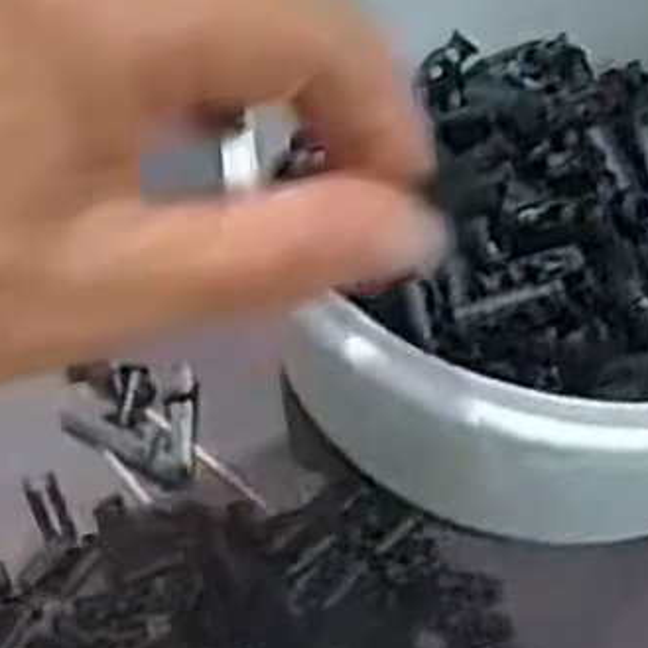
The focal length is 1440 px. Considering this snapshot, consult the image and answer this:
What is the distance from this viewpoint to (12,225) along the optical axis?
0.223 m

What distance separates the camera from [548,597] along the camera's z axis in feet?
1.126

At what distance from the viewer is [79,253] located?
0.758 feet

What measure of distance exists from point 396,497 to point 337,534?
0.70 inches

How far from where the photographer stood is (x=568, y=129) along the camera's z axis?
353 millimetres

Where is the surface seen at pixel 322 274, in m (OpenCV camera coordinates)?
(0.000, -0.008, 0.252)

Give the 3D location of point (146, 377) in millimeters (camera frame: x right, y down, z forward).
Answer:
(-47, 14, 379)

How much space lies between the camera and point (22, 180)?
223mm

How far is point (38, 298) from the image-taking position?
23.1 centimetres

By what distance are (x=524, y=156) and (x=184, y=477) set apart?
115 mm

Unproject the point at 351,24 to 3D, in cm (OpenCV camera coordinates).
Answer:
(0.5, -5.1, 25.6)

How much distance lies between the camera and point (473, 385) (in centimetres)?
29.2

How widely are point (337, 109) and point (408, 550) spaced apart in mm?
135

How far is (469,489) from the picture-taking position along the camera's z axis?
1.099ft

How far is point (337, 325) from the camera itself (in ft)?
0.980
